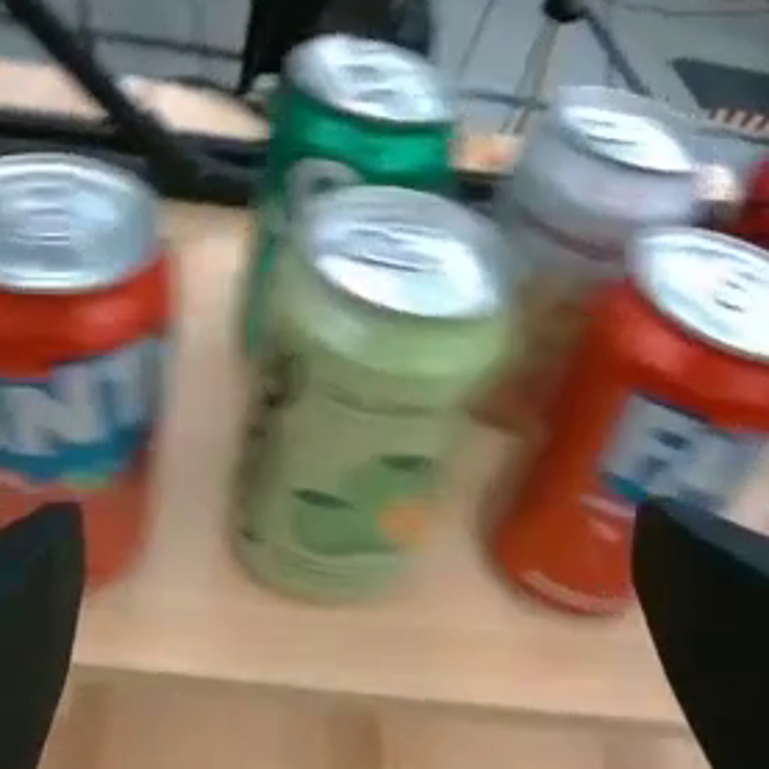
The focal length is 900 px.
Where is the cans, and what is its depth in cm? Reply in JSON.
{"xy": [373, 387], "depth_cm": 22.3}
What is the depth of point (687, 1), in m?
3.56
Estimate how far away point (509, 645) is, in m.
0.29
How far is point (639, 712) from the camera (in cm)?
28.4
